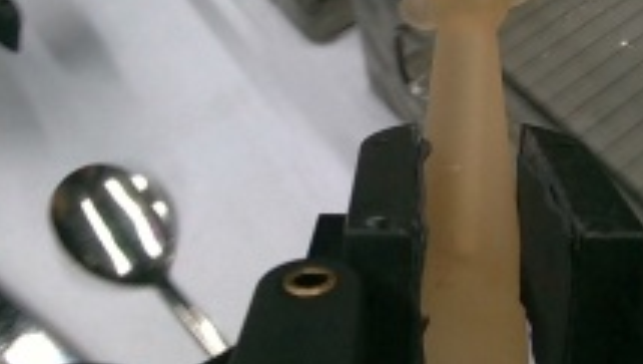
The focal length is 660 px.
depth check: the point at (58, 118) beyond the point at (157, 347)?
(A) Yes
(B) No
(A) Yes
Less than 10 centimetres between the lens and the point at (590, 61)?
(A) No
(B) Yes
(A) No
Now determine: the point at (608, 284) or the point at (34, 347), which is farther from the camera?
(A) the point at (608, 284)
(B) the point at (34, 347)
(B) the point at (34, 347)
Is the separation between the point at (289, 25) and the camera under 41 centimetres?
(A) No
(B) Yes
(B) Yes
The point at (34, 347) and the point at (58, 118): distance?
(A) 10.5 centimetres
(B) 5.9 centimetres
(A) 10.5 centimetres
